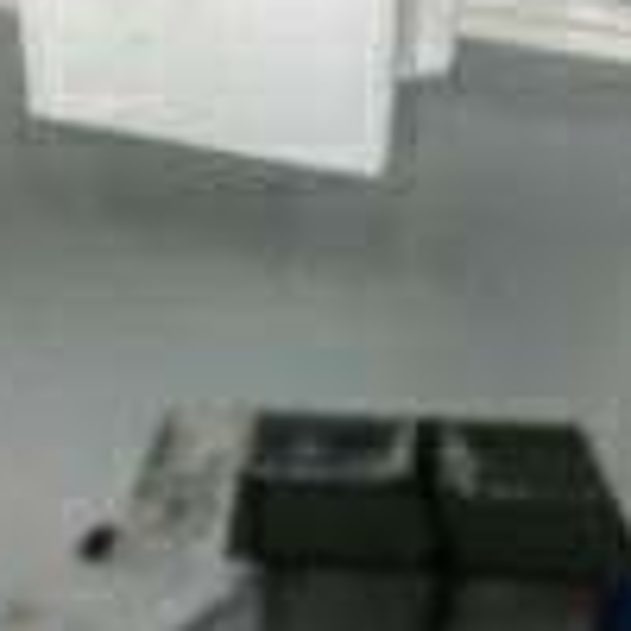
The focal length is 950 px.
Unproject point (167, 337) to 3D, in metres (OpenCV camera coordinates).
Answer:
(-0.025, 0.004, 0.161)

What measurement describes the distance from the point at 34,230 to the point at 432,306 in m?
0.063

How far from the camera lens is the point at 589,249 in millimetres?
150

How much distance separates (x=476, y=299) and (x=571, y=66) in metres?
0.039

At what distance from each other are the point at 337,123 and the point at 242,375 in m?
0.061

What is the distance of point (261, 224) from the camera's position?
15.0 centimetres

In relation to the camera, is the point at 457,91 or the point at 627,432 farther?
the point at 627,432

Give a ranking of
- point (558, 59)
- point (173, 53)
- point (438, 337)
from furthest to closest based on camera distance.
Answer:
point (438, 337) → point (558, 59) → point (173, 53)

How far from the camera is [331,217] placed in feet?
0.488

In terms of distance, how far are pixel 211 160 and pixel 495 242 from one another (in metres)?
0.046

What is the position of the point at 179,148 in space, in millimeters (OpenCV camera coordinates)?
(-20, -25, 144)

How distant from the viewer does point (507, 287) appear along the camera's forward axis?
153mm

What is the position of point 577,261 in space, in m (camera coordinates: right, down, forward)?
(0.042, -0.009, 0.151)

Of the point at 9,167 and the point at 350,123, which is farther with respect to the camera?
the point at 9,167

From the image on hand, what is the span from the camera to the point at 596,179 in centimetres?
14.4

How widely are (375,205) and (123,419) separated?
60 millimetres

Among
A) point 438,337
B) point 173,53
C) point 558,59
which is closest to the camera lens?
point 173,53

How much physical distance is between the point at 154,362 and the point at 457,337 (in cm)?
5.1

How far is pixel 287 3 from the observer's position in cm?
10.9

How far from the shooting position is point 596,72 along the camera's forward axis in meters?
0.136

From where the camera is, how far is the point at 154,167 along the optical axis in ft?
0.479

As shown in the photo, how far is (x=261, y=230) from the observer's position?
0.493 feet
